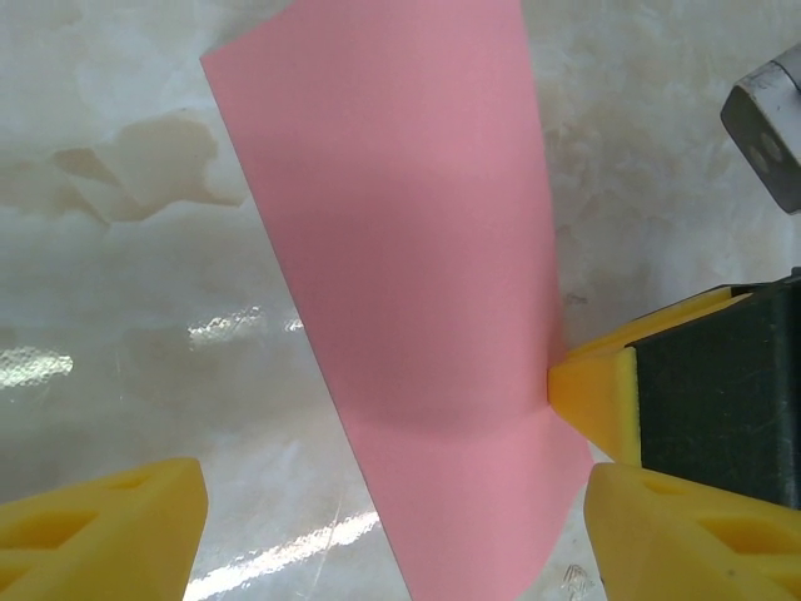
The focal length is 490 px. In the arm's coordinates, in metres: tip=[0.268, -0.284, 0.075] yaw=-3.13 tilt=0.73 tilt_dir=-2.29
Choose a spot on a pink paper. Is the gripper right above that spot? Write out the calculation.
Pink paper: at (382, 122)
Spot straight below the gripper: (288, 430)
Offset right in the image ≈ 0.029 m
Offset up in the image ≈ 0.101 m
Image right, in the arm's axes = (cos(yaw), sin(yaw)) = (cos(-3.13), sin(-3.13)) = (-1.000, -0.012)
Image up, in the arm's axes = (-sin(yaw), cos(yaw)) = (0.012, -1.000)
Move = offset right * image right + offset up * image up = 0.029 * (-1.000, -0.012) + 0.101 * (0.012, -1.000) = (-0.028, -0.101) m
Target = tip + move = (0.268, -0.284) + (-0.028, -0.101) = (0.240, -0.385) m
Distance to move = sqrt((-0.028)^2 + (-0.101)^2) = 0.105 m
Lined up (within 0.02 m)? 0.105 >= 0.02, so no
